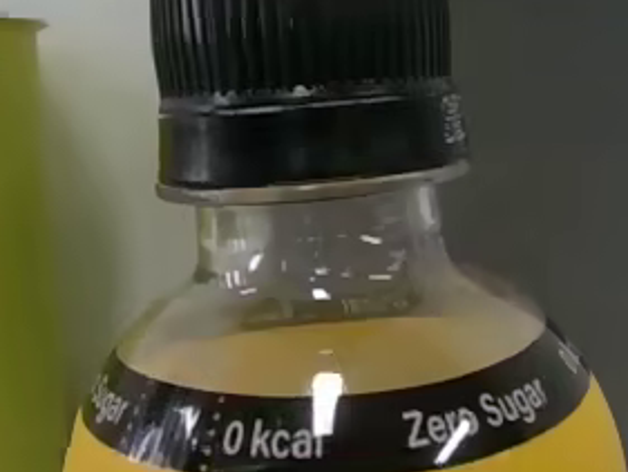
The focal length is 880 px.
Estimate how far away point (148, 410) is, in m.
0.080
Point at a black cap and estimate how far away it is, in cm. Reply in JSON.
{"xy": [309, 59], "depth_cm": 7.5}
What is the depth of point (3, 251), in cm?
34.5
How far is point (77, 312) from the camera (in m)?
0.465
